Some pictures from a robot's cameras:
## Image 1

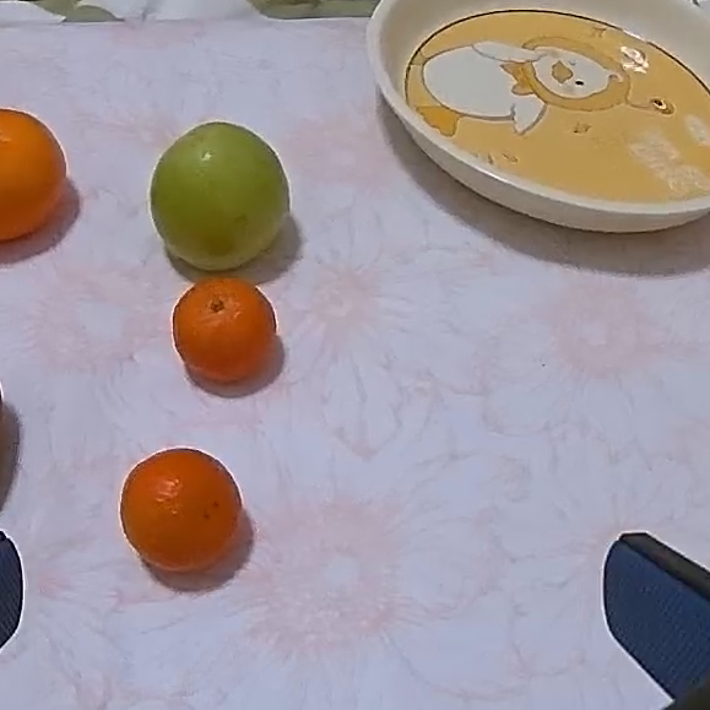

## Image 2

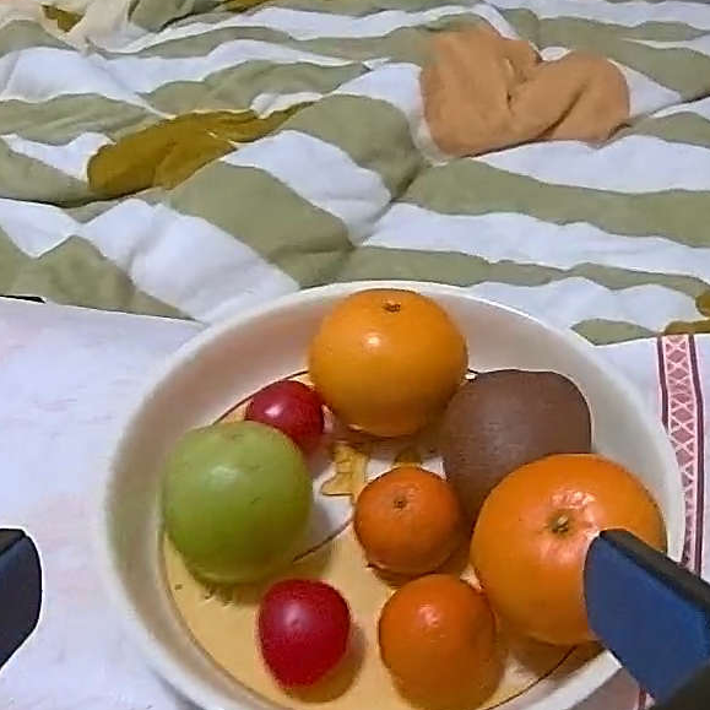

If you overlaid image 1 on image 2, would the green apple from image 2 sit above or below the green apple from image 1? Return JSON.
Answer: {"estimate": "below"}
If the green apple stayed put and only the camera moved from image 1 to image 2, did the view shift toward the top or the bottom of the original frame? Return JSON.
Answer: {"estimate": "the top"}
